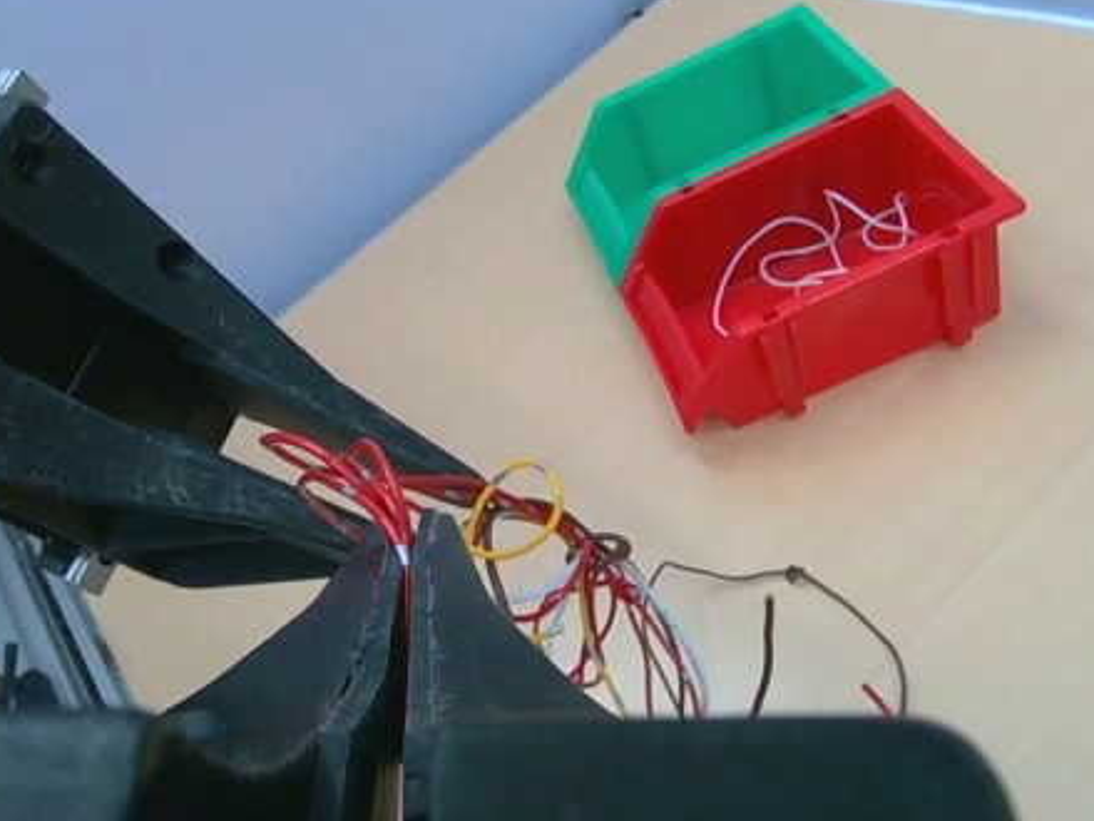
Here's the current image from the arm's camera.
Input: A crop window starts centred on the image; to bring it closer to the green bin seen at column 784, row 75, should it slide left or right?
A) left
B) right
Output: B) right
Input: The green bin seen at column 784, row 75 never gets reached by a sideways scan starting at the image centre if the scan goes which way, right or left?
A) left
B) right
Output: A) left
